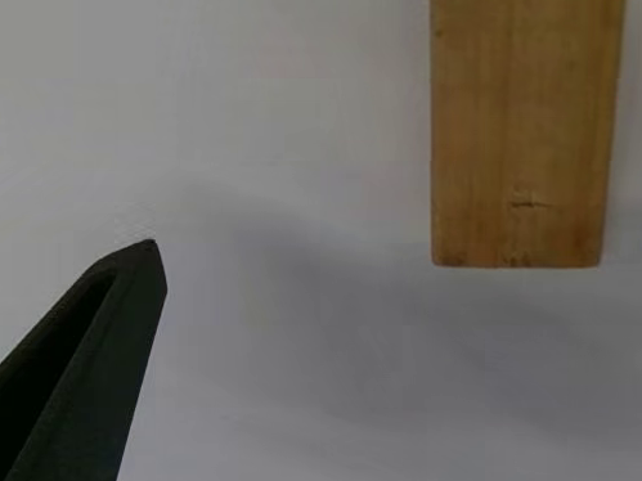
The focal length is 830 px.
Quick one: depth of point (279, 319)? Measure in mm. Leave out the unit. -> 203
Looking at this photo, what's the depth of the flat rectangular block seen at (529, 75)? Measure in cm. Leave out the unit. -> 12.5
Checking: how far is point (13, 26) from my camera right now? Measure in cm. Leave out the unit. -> 18.4
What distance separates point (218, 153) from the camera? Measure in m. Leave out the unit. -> 0.189
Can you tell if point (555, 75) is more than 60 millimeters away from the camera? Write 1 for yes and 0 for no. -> 1
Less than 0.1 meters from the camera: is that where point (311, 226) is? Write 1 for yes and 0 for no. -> 0
